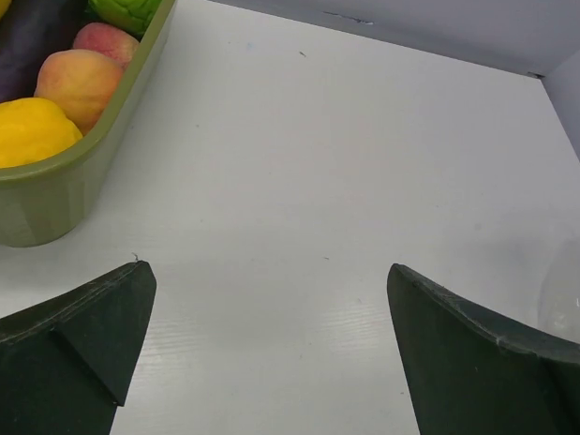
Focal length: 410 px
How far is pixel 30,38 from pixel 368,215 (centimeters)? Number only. 40.1
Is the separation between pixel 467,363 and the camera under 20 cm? yep
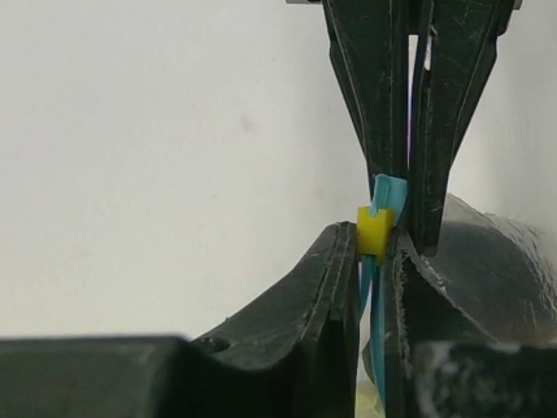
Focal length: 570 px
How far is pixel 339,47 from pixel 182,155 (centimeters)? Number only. 42.0
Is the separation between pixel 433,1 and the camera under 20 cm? yep
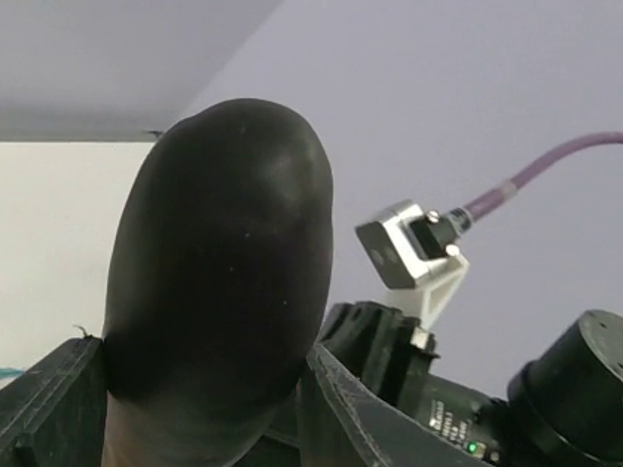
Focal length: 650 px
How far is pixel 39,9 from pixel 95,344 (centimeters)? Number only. 59.5
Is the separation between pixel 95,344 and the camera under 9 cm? nope
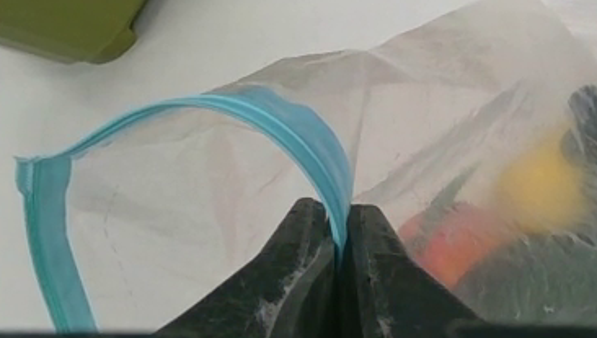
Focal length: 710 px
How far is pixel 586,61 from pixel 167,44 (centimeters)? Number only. 32.4
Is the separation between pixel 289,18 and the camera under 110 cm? yep
